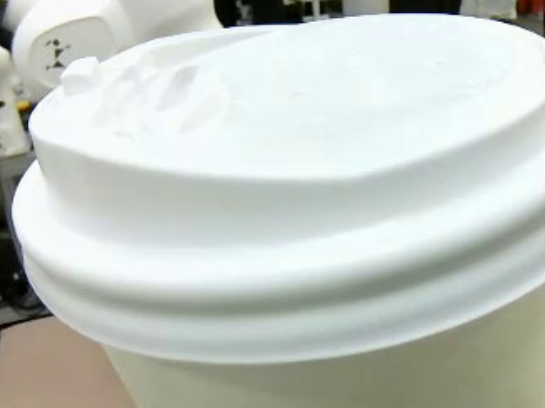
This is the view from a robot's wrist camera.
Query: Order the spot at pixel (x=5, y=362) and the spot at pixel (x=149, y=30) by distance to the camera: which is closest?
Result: The spot at pixel (x=149, y=30).
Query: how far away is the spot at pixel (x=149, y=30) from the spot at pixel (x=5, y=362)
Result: 0.587 meters.
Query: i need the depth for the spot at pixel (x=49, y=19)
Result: 0.431 meters.
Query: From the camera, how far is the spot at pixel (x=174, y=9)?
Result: 0.475 meters.
